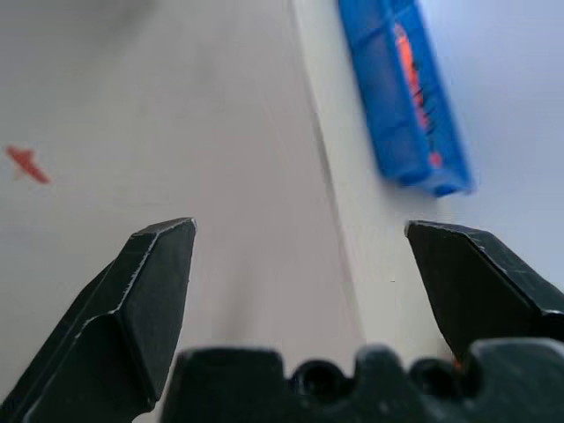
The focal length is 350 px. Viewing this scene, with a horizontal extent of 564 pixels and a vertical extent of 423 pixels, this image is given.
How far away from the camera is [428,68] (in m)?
0.554

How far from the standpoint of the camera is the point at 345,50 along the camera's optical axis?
476mm

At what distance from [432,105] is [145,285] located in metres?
0.580

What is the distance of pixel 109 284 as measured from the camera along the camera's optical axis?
0.061 meters

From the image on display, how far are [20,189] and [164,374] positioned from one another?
0.097 m

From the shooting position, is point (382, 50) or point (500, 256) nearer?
point (500, 256)

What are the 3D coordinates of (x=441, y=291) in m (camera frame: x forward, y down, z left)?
(0.084, 0.019, -0.040)

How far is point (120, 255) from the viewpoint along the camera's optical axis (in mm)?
68

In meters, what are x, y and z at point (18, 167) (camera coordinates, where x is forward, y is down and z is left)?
(0.125, -0.016, 0.095)

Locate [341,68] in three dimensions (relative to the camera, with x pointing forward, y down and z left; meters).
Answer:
(0.440, -0.183, -0.081)

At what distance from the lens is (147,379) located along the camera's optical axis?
0.064 metres

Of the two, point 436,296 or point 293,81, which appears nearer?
point 436,296

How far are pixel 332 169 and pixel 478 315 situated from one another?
0.260m

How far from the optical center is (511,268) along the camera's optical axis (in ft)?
0.211

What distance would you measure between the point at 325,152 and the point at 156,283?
0.271 m

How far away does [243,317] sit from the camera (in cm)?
18.4

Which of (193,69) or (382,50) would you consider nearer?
(193,69)

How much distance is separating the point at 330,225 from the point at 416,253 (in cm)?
19.3

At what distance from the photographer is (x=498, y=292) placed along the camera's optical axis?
0.209 ft

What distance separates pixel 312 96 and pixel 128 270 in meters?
0.302

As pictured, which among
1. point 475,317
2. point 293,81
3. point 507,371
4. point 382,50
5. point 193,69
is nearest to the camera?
point 507,371

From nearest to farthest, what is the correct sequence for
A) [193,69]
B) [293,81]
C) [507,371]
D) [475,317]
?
[507,371] < [475,317] < [193,69] < [293,81]

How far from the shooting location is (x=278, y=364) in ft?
0.176
